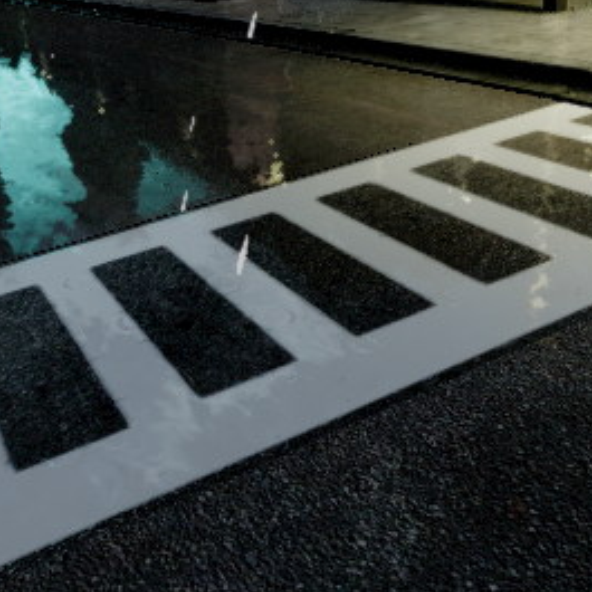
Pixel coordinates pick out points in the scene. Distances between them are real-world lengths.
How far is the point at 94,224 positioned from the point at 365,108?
4026 millimetres

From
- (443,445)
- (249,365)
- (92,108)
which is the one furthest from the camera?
(92,108)

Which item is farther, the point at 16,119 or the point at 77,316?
the point at 16,119

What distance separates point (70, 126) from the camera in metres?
8.78

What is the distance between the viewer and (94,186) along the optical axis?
686cm

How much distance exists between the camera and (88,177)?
709 centimetres

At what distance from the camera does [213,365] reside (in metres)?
4.31

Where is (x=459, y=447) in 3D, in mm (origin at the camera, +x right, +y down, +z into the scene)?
(725, 679, 3753)

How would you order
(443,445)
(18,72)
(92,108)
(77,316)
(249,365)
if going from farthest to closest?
(18,72) → (92,108) → (77,316) → (249,365) → (443,445)

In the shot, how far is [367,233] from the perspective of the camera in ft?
18.9

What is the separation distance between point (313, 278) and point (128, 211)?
6.77 ft

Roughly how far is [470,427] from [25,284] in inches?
127

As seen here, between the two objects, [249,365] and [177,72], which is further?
[177,72]

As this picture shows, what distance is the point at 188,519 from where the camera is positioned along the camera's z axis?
3.34m

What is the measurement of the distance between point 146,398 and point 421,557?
1.62 metres

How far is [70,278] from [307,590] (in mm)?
3069

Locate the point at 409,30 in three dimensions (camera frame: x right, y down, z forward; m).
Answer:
(1.77, -4.26, 11.38)

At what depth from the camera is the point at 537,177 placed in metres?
6.60

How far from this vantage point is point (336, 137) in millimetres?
7797

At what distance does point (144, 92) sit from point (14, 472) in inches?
301

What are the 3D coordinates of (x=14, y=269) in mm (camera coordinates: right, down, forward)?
(-2239, -210, 5414)

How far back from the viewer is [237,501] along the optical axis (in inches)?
135

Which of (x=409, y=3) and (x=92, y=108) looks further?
(x=409, y=3)
